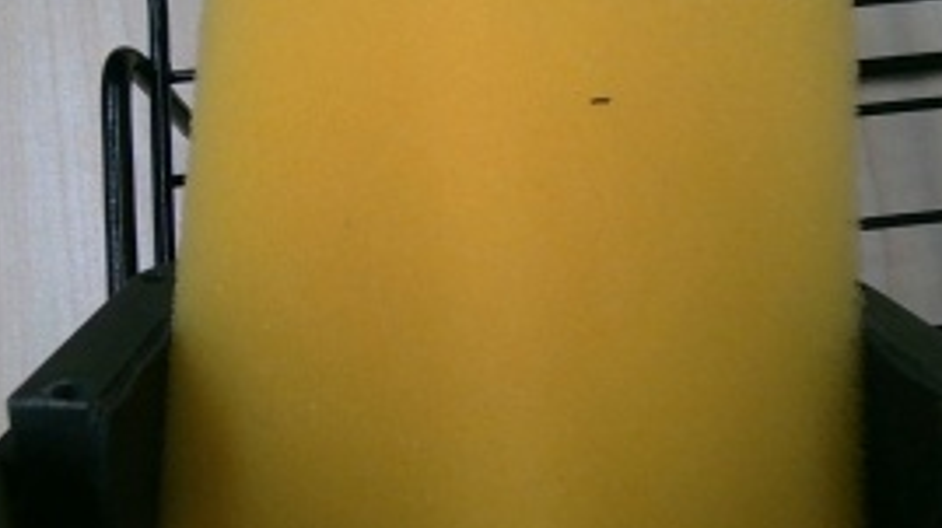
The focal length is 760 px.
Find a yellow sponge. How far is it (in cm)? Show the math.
Pixel: (513, 260)
Edge pixels: (180, 257), (852, 257)
Apparent size = 852 − 180 = 672 px
Actual size ≈ 6.8 cm
Distance from the camera = focal length × actual size / apparent size = 760 × 6.8 / 672 = 7.7 cm
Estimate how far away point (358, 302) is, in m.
0.074
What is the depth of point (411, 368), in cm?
7.5
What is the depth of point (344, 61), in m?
0.072
